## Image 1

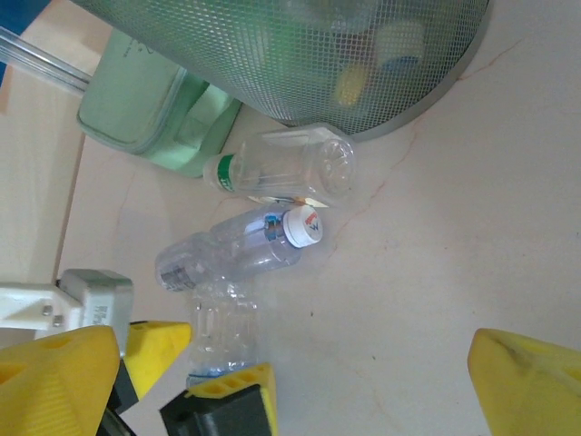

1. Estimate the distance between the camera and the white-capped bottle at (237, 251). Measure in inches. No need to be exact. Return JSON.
{"estimate_in": 12}
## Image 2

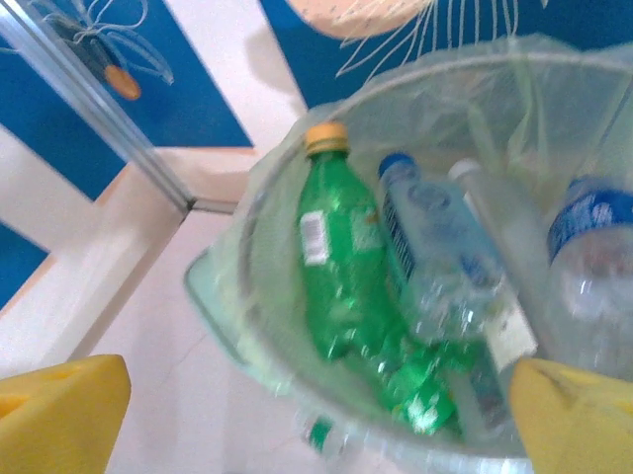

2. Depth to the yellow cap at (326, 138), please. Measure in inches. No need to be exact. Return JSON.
{"estimate_in": 11}
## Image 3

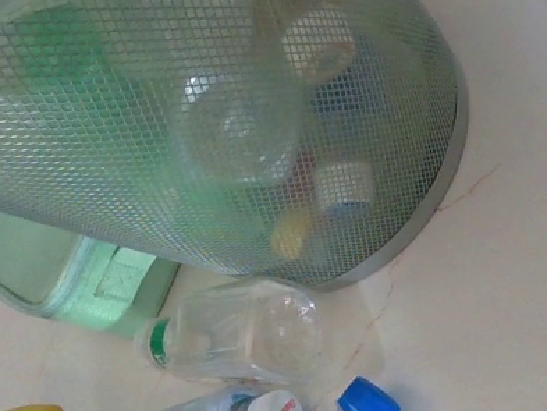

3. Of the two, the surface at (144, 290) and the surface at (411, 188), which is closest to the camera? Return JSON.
{"estimate": "surface at (411, 188)"}
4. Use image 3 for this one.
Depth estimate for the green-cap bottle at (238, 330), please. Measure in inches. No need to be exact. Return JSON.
{"estimate_in": 12}
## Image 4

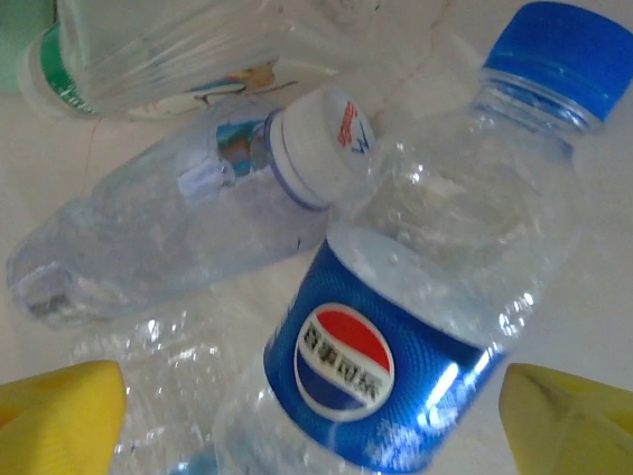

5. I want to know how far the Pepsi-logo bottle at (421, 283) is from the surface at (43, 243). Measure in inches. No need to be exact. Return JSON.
{"estimate_in": 6}
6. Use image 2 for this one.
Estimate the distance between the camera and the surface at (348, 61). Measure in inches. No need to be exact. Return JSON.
{"estimate_in": 16}
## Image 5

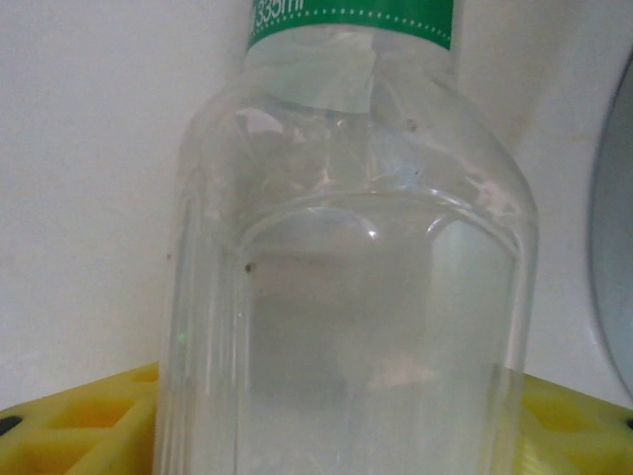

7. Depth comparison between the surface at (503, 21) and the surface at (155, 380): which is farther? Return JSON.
{"estimate": "surface at (503, 21)"}
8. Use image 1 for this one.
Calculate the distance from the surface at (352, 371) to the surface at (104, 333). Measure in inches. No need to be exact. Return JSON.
{"estimate_in": 9}
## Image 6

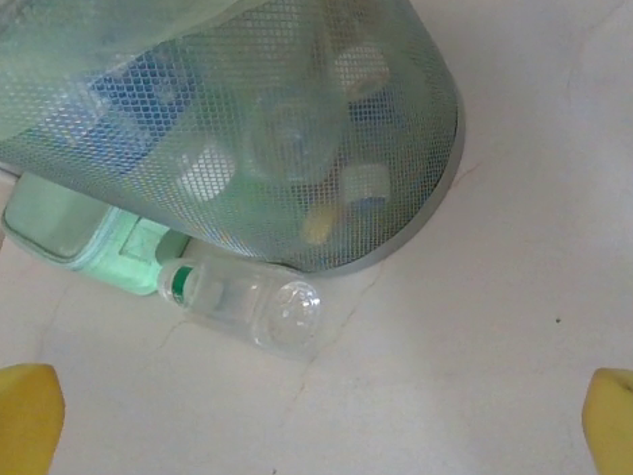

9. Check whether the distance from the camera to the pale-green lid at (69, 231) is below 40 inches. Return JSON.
{"estimate": true}
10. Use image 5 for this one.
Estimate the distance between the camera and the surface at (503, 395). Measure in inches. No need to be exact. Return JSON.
{"estimate_in": 3}
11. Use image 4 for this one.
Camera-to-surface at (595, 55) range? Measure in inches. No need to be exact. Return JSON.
{"estimate_in": 4}
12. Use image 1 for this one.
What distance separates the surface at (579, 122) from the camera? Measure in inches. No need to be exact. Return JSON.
{"estimate_in": 9}
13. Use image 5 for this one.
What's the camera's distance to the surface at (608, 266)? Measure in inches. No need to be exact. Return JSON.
{"estimate_in": 5}
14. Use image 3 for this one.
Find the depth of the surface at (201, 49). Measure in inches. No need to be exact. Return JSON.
{"estimate_in": 8}
